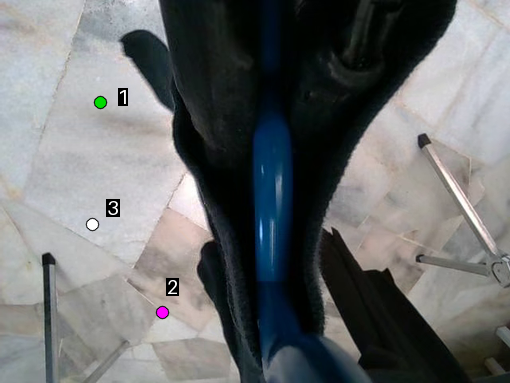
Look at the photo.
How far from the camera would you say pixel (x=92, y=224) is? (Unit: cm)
84.3

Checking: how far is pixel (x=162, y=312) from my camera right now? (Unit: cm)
104.5

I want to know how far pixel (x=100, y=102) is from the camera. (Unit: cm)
70.2

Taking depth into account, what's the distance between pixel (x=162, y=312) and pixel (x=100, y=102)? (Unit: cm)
68.7

